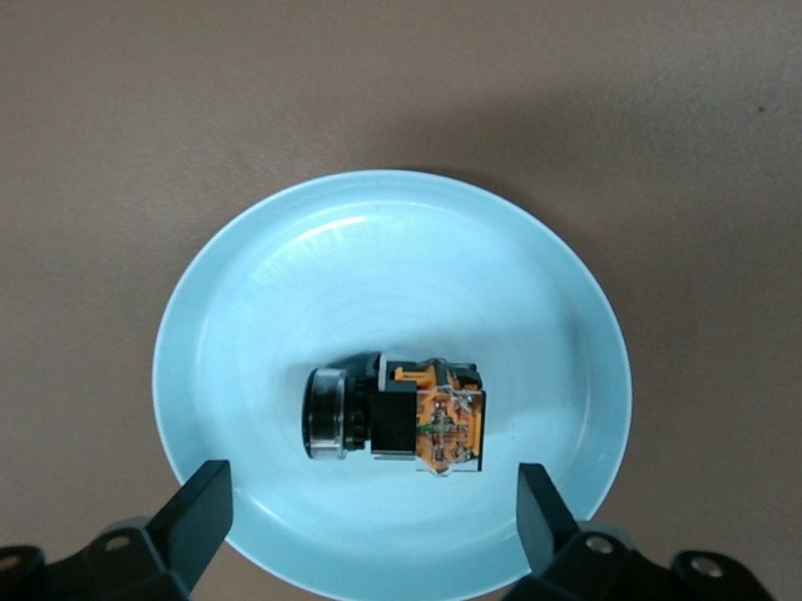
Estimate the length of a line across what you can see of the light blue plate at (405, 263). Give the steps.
Actual size ≈ 18.2 cm
Edges: (153, 385), (629, 385)
Apparent size = 629 − 153 = 476 px
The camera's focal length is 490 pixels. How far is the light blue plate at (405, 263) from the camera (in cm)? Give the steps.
Depth = focal length × actual size ÷ apparent size = 490 × 18.2 ÷ 476 = 18.7 cm
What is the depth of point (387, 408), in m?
0.174
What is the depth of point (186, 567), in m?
0.119
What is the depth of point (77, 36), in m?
0.176
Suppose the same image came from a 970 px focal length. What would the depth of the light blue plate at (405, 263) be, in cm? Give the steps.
Depth = focal length × actual size ÷ apparent size = 970 × 18.2 ÷ 476 = 37.1 cm
